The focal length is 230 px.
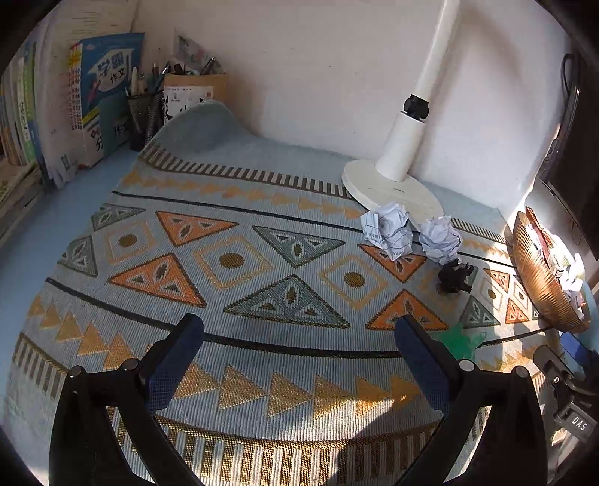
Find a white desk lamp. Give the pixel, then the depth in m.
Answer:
(392,187), 0.286 m

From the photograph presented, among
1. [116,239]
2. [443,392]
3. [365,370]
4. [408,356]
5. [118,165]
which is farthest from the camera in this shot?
[118,165]

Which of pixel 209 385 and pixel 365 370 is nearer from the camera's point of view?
pixel 209 385

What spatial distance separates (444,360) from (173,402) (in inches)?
5.23

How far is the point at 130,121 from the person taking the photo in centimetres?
25.0

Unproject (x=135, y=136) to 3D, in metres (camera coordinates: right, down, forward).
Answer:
(-0.259, -0.181, 0.268)

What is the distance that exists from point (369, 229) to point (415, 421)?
164mm

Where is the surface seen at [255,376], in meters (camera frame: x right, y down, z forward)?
(-0.024, 0.073, 0.116)

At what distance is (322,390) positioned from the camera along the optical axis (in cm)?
11.6

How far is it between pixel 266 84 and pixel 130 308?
338 millimetres

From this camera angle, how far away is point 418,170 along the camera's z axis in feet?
1.191

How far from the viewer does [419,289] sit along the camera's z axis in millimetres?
188

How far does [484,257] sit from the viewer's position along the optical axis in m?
0.254

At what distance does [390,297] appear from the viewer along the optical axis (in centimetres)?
17.5

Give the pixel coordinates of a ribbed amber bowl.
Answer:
(539, 280)

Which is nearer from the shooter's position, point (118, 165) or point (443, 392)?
point (443, 392)

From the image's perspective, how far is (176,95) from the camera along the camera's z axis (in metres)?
0.212

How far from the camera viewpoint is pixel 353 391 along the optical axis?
4.65 inches

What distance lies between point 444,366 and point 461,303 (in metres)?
0.169
